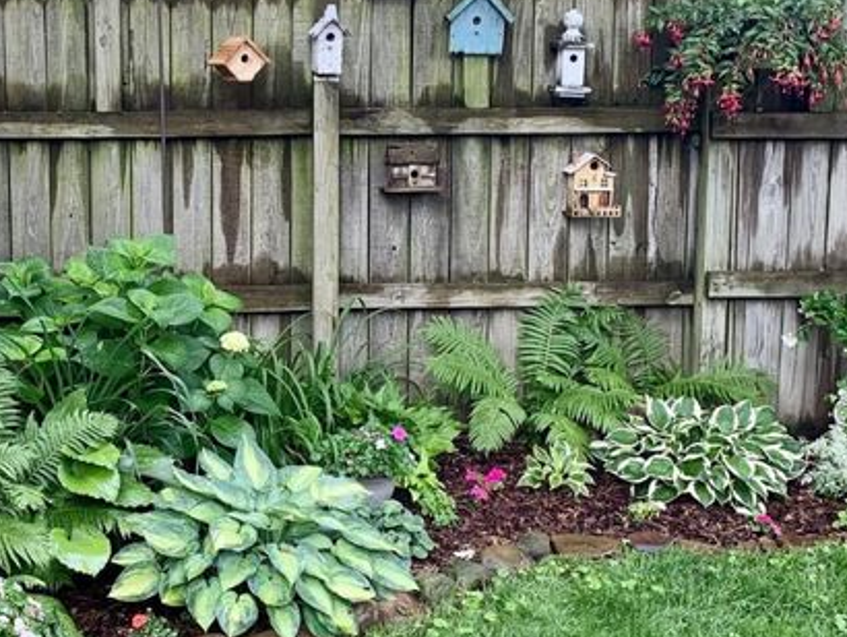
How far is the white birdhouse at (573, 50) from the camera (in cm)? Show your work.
Edge pixels: (575, 8), (570, 101)
Actual size ≈ 32.3 cm
Size in pixels = √((575 − 570)² + (101 − 8)²) = 93 px
Focal length ≈ 1430 px
Distance = focal length × actual size / size in pixels = 1430 × 32.3 / 93 = 496.7 cm
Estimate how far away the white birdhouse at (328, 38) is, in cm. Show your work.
Edge pixels: (327, 5), (327, 80)
Actual size ≈ 25.2 cm
Size in pixels = 80 − 5 = 75 px
Distance = focal length × actual size / size in pixels = 1430 × 25.2 / 75 = 480.5 cm
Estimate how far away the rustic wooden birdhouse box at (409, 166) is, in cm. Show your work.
Edge pixels: (383, 170), (444, 170)
Actual size ≈ 21.4 cm
Size in pixels = 444 − 383 = 61 px
Distance = focal length × actual size / size in pixels = 1430 × 21.4 / 61 = 501.7 cm
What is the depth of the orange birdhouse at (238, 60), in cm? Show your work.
Edge pixels: (219, 44), (260, 77)
Actual size ≈ 17.7 cm
Size in pixels = √((260 − 219)² + (77 − 44)²) = 53 px
Distance = focal length × actual size / size in pixels = 1430 × 17.7 / 53 = 477.6 cm
